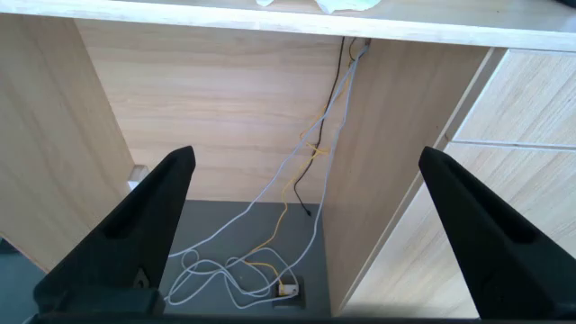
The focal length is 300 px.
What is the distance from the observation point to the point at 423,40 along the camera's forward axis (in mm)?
290

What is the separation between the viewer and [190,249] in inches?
43.74

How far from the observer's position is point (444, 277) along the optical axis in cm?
68.7

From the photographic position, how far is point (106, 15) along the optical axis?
281 millimetres

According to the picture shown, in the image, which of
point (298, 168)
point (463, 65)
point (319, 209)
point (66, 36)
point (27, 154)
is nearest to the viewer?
point (463, 65)

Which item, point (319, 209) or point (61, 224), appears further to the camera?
point (319, 209)

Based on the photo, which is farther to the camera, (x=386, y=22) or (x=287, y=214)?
(x=287, y=214)

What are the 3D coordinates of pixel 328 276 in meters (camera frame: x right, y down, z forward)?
(0.142, 0.362, 1.057)

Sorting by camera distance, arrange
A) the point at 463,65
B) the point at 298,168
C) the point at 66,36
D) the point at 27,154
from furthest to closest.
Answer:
the point at 298,168
the point at 66,36
the point at 27,154
the point at 463,65

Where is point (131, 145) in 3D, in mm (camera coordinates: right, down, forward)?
(-532, -89, 1051)

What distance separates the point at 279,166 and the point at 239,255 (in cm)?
34.7

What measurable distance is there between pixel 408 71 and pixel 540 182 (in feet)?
0.843

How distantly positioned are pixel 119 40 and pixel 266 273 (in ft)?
2.734

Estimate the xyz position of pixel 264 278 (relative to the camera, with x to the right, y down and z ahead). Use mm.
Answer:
(-80, 370, 1063)

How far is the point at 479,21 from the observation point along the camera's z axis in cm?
29.4

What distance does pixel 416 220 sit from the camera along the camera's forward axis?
20.63 inches

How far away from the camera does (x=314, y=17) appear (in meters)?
0.277

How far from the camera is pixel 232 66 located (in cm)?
83.5

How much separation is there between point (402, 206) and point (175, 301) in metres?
0.825

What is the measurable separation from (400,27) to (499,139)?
0.211 meters

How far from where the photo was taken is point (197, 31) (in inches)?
30.48

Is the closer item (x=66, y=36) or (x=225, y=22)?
(x=225, y=22)

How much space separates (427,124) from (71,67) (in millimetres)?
821
